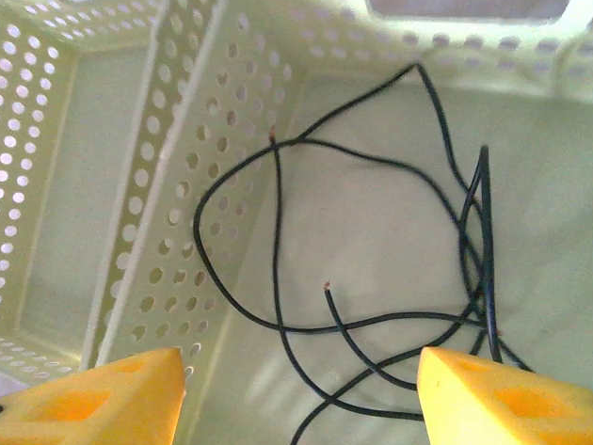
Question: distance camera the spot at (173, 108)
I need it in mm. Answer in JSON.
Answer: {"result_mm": 209}

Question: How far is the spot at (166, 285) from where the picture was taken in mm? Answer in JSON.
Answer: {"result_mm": 189}

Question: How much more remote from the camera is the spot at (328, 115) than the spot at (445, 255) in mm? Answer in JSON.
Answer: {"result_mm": 39}

